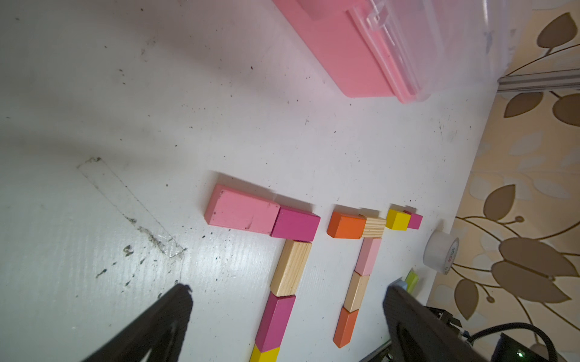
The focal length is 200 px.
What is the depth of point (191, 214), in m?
0.16
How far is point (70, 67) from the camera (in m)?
0.11
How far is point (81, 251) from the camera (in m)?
0.13
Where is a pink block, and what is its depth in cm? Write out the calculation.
Position in the image: (236, 210)
Opposite edges: (209, 202), (274, 223)
Span in the image = √((274 − 209)² + (223 − 202)²) = 68 px
True span ≈ 6.1 cm
Depth = focal length × true span / span in the image = 200 × 6.1 / 68 = 17.9 cm
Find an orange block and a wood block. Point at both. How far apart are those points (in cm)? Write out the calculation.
Orange block: at (345, 225), depth ≈ 26.2 cm
Wood block: at (293, 259), depth ≈ 21.9 cm
Difference in the image plane ≈ 7.3 cm
Depth difference = 26.2 − 21.9 = 4.3 cm
Distance = √(difference in the image plane² + depth difference²) = √(7.3² + 4.3²) = 8.5 cm
